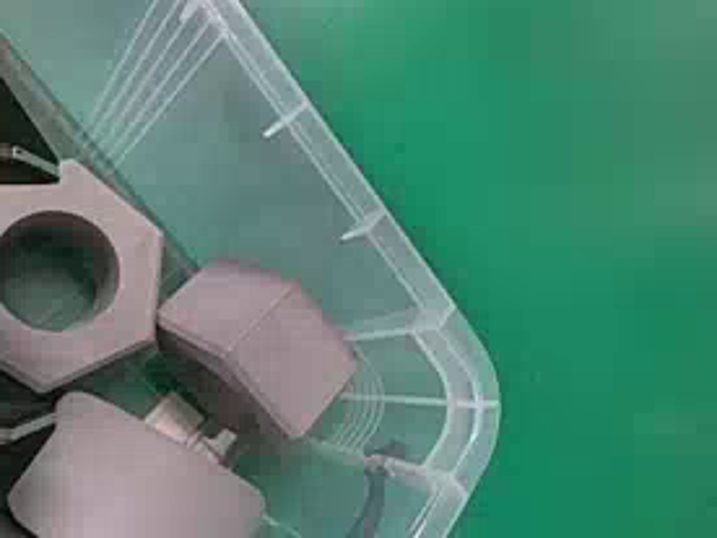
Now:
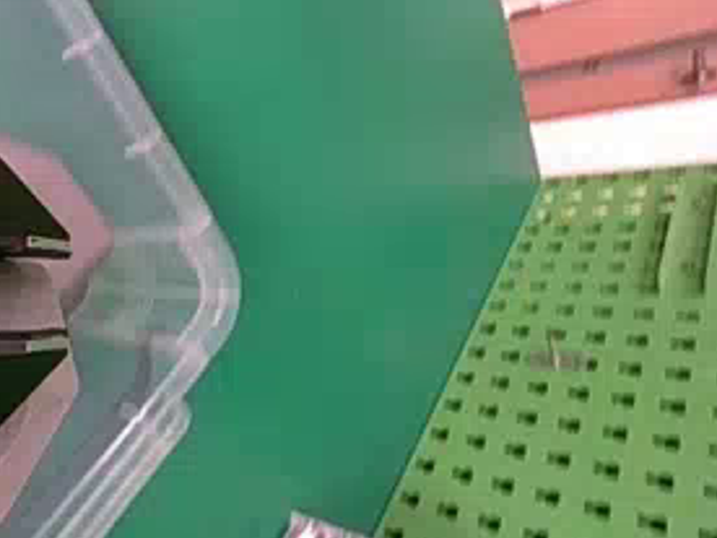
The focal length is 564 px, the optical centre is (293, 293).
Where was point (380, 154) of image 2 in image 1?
[618, 197]
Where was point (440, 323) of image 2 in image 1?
out of view
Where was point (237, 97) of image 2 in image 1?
[444, 158]
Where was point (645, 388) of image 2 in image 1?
out of view
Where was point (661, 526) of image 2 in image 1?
out of view
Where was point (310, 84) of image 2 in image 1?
[524, 130]
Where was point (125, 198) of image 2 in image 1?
[343, 291]
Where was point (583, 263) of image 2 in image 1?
out of view
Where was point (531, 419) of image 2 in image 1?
out of view
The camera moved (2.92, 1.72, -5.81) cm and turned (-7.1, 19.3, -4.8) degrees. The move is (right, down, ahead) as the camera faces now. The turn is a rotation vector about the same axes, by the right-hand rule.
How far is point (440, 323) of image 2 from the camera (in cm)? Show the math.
Match in image 1: out of view, so can't triangulate
Depth ≈ 79.0 cm
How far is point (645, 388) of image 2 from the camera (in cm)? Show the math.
Match in image 1: out of view, so can't triangulate
Depth ≈ 66.6 cm
